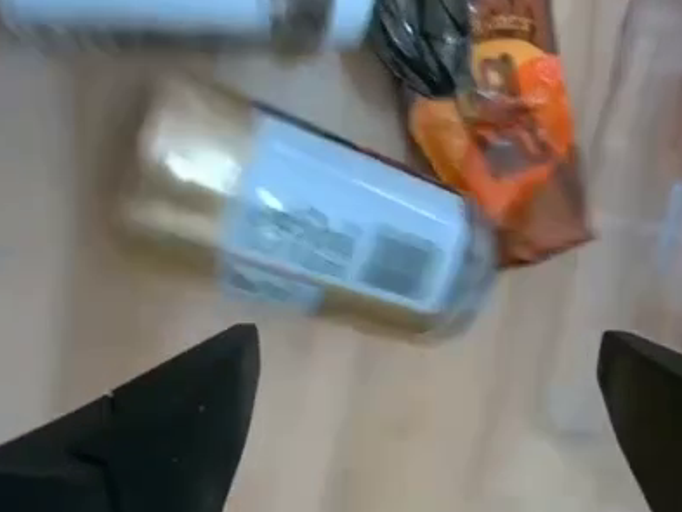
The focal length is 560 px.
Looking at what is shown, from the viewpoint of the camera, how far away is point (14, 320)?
0.19m

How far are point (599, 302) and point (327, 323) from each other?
0.14 m

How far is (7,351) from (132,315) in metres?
0.04

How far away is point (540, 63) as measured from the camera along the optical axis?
23.3cm

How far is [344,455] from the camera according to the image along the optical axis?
238 mm

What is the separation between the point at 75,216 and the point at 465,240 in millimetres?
126

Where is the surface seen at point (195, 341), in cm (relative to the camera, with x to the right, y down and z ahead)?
(-5.2, 3.1, 20.8)

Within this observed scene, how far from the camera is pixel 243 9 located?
156mm

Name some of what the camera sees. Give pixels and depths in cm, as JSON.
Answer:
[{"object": "gold-lidded jar", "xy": [302, 245], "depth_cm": 15.9}]

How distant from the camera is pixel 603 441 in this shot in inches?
11.46

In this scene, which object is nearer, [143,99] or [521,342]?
[143,99]

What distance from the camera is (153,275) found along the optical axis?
0.654 ft

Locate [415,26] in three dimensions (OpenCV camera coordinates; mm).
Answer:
(25, -76, 185)

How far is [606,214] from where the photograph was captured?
0.27m

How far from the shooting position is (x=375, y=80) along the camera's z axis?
21.6 centimetres

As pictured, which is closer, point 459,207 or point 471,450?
point 459,207

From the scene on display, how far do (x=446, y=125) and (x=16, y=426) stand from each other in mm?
185
